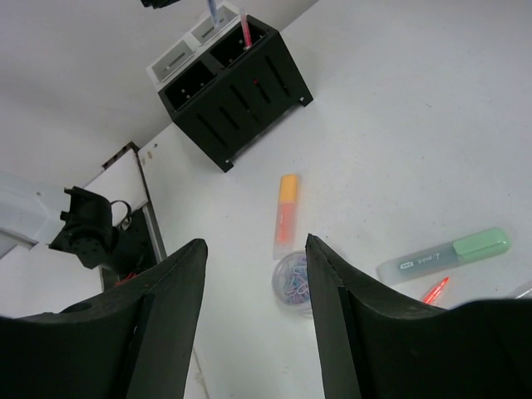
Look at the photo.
1. camera to the thin orange pen located at (431, 297) distance pls
Measure in centimeters.
approx. 30.4 centimetres
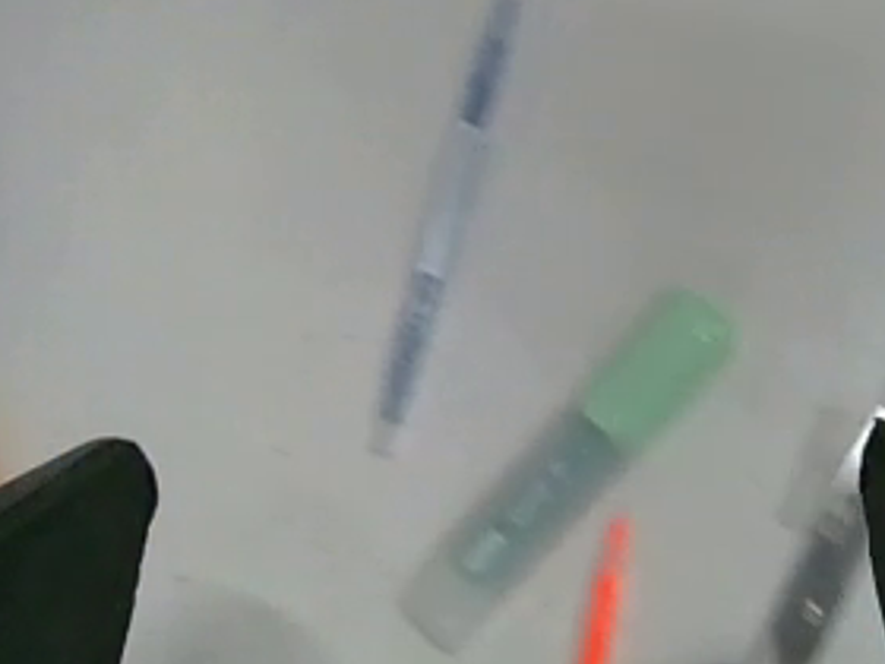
2. camera to the blue pen distance pls
Measure in centimeters.
approx. 38.4 centimetres
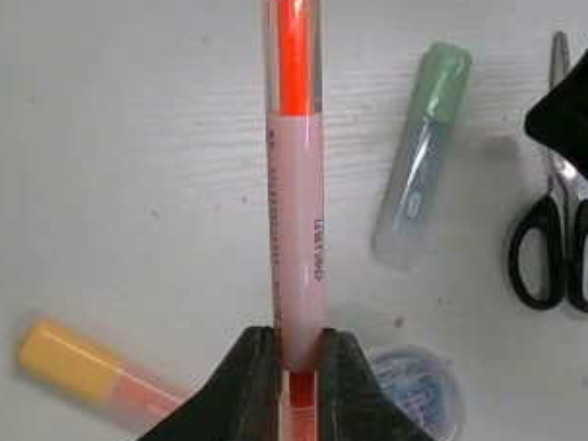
3. camera to the scissors distance pls
Measure in centimeters.
approx. 40.5 centimetres
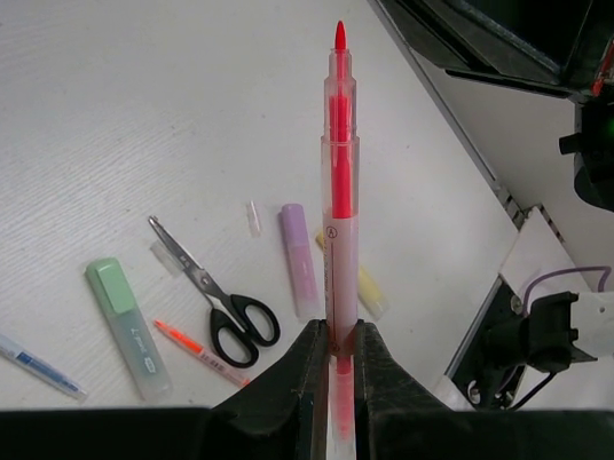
4. camera to the green highlighter located at (105, 277) distance pls
Measure in centimeters.
approx. 34.3 centimetres
